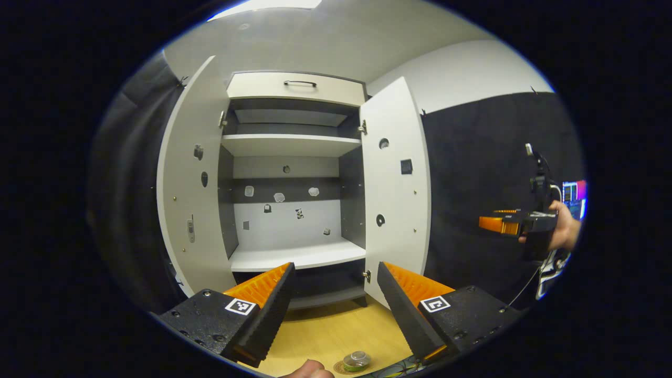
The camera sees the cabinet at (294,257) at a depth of 52.4 centimetres.
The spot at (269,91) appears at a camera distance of 42.5 centimetres.
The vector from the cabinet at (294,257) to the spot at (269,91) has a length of 64.3 centimetres.
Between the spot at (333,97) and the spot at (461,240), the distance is 133.4 centimetres.
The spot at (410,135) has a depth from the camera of 33.9 centimetres.
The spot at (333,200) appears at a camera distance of 79.1 centimetres.
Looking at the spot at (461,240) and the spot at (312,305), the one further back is the spot at (461,240).
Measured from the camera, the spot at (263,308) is 6.8 centimetres away.
